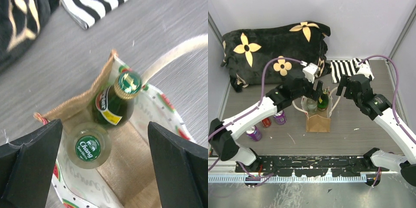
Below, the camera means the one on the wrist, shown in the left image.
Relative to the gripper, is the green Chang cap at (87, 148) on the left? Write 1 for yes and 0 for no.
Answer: 1
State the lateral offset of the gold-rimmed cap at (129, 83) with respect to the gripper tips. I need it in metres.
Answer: right: 0.025
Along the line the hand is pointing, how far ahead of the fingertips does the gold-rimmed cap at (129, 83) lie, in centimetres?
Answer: 4.3
